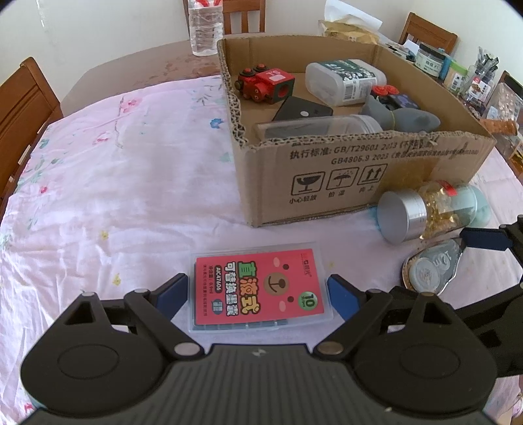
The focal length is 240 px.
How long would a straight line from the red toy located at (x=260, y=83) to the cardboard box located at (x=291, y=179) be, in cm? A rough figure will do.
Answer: 15 centimeters
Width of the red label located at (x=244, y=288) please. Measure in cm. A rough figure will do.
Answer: 4 centimeters
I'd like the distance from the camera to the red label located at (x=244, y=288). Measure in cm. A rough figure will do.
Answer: 14 centimeters
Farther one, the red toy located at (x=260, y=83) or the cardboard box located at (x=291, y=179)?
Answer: the red toy
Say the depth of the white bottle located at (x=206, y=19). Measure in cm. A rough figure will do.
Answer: 32 centimeters
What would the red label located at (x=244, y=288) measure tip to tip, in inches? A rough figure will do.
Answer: 3 inches
